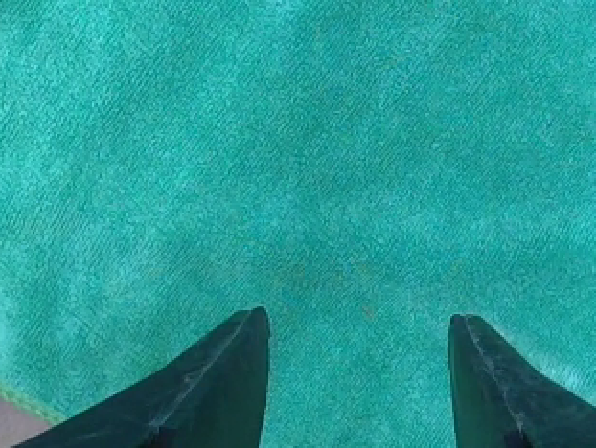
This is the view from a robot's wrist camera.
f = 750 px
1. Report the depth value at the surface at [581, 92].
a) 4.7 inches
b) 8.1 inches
b
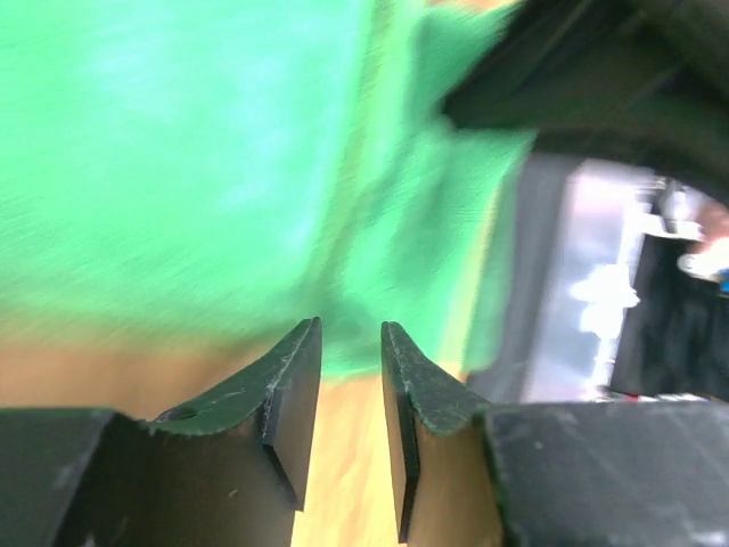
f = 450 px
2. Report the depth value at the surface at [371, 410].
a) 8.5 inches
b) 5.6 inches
a
